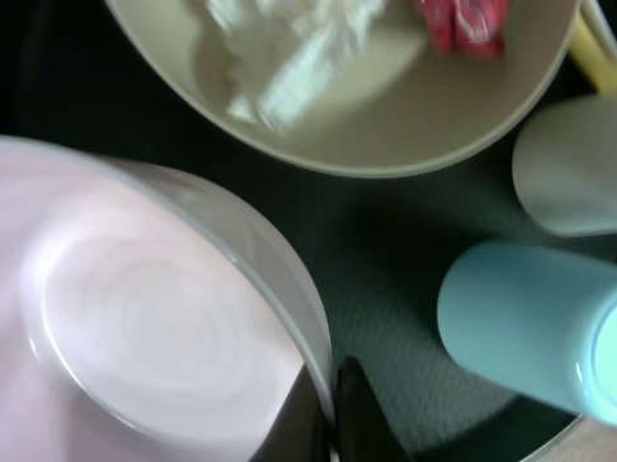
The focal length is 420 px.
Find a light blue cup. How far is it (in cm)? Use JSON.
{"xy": [564, 325], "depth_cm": 15.4}
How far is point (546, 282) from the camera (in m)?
0.172
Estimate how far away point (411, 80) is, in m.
0.211
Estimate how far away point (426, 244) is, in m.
0.221
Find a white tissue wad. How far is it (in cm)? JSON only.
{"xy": [297, 39], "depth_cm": 15.7}
